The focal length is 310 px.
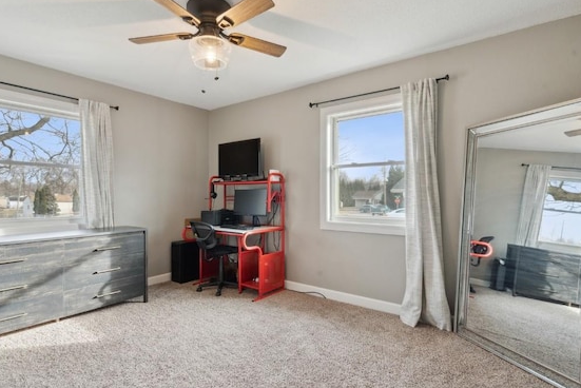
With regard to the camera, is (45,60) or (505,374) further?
(45,60)

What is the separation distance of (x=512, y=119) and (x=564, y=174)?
21.2 inches

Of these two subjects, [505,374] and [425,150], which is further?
[425,150]

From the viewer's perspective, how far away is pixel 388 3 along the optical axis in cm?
216

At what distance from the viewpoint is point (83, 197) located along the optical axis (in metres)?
3.35

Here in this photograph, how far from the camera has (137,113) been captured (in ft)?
12.8

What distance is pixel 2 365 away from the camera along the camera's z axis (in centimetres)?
206

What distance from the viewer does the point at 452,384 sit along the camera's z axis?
1971 millimetres

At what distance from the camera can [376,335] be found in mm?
2623

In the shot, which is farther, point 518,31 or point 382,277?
point 382,277

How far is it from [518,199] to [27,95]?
176 inches

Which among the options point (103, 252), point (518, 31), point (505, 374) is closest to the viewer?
point (505, 374)

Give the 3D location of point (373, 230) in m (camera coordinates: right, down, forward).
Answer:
(0.86, 0.38, 3.26)

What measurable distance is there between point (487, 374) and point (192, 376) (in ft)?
6.33

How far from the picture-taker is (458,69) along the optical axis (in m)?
2.79

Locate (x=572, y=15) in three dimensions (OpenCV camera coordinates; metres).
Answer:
(2.05, -1.30, 2.33)

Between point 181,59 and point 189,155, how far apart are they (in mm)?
1753

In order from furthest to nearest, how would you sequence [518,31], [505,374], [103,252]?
[103,252]
[518,31]
[505,374]

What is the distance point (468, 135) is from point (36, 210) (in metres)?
4.23

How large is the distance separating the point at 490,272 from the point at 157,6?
3175 mm

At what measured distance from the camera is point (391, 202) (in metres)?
3.29

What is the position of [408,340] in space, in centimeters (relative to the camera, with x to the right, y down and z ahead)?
(95, 118, 255)

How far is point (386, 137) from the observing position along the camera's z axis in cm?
333
